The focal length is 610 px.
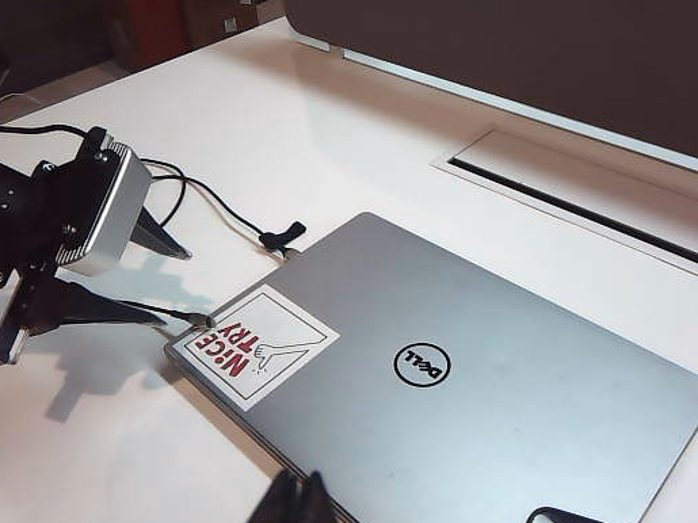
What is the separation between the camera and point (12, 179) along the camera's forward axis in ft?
1.248

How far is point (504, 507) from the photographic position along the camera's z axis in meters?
0.354

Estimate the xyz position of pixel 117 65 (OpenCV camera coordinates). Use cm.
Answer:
(-117.4, -99.4, 315.7)

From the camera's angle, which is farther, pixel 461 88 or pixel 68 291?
pixel 461 88

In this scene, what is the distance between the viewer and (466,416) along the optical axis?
0.403 metres

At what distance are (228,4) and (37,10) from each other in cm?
86.0

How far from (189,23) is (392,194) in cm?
266.8

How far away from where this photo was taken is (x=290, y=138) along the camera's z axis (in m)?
0.748

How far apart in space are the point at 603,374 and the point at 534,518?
5.08 inches

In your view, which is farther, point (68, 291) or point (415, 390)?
point (415, 390)

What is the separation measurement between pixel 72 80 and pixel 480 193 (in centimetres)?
296.3

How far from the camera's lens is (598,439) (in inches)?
15.06

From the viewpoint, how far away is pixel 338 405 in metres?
0.416

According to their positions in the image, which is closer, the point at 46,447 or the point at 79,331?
the point at 46,447

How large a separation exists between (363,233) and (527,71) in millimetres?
300

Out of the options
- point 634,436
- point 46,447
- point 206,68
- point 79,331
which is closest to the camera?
point 634,436

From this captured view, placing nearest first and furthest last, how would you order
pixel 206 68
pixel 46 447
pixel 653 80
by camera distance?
pixel 46 447 < pixel 653 80 < pixel 206 68

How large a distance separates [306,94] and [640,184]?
17.36 inches

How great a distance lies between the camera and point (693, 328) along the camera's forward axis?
0.472 meters

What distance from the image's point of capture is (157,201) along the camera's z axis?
662mm

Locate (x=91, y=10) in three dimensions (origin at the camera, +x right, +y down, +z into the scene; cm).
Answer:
(-123.4, -120.6, 298.7)

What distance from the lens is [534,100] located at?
713mm

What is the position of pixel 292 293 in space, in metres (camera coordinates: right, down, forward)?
(-0.047, 0.026, 0.504)
